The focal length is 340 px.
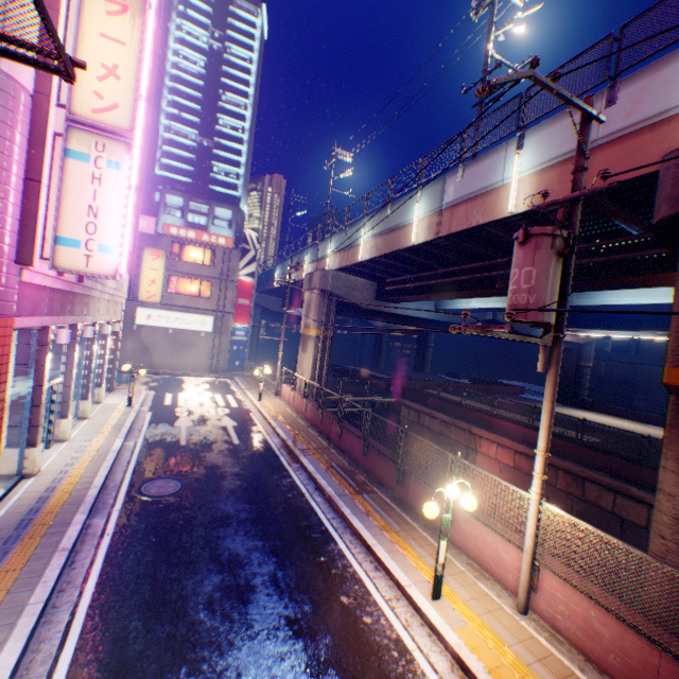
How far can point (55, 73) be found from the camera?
11.2 ft

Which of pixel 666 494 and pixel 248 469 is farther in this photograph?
pixel 248 469

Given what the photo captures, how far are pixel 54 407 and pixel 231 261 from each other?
22698mm

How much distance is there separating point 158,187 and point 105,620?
199ft

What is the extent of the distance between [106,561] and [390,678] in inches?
230

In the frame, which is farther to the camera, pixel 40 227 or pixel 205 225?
pixel 205 225

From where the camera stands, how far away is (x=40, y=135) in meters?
7.01

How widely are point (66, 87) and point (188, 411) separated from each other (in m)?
14.5

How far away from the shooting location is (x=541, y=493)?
650 cm

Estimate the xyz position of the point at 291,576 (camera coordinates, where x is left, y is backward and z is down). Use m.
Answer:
(1.01, -7.13, 4.98)

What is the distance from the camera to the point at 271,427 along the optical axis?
687 inches

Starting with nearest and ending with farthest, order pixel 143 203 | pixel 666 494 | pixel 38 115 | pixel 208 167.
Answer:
pixel 666 494
pixel 38 115
pixel 143 203
pixel 208 167

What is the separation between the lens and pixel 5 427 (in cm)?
1280

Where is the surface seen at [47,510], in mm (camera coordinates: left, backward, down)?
(6894, -8008, 4041)

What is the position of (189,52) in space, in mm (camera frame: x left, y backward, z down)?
(23781, -53781, -45462)

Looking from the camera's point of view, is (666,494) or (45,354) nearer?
(666,494)

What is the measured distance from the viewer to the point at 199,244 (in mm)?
30672

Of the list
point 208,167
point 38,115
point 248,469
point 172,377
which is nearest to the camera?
point 38,115

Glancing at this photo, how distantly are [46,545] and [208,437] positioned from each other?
7.98 metres

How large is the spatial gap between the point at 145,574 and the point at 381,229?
647 inches

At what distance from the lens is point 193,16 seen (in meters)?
53.7

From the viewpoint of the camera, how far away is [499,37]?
46.1ft

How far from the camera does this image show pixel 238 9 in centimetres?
5628
